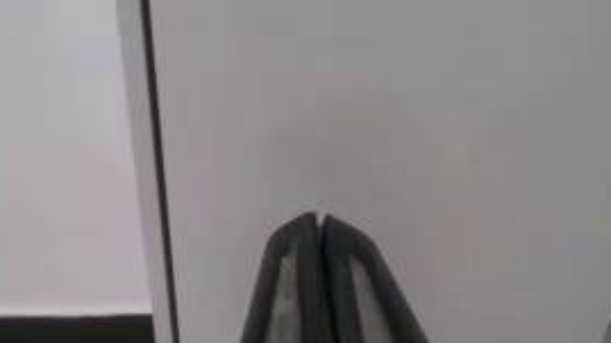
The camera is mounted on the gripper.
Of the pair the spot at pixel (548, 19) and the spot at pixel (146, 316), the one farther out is the spot at pixel (146, 316).
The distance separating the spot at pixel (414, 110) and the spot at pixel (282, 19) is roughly 6.4 centimeters.
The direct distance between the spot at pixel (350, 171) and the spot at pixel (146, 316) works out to 43.9 centimeters.
